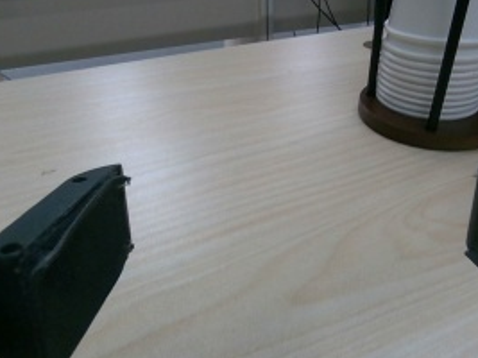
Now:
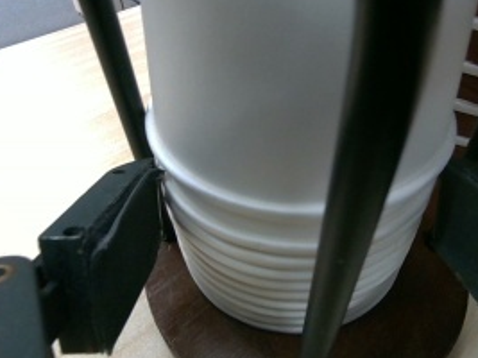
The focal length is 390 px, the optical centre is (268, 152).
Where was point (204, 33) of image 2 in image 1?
out of view
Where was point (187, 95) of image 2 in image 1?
[412, 3]
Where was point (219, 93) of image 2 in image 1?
[424, 0]
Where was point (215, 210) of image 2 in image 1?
[411, 44]
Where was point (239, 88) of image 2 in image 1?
out of view
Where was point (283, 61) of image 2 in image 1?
out of view
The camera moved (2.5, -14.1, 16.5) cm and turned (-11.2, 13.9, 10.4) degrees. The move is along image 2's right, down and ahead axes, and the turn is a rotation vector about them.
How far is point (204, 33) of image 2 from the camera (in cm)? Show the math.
In image 1: out of view, so can't triangulate
Depth by eye ≈ 5.1 cm
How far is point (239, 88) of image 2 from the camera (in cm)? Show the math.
In image 1: out of view, so can't triangulate
Depth by eye ≈ 5.4 cm
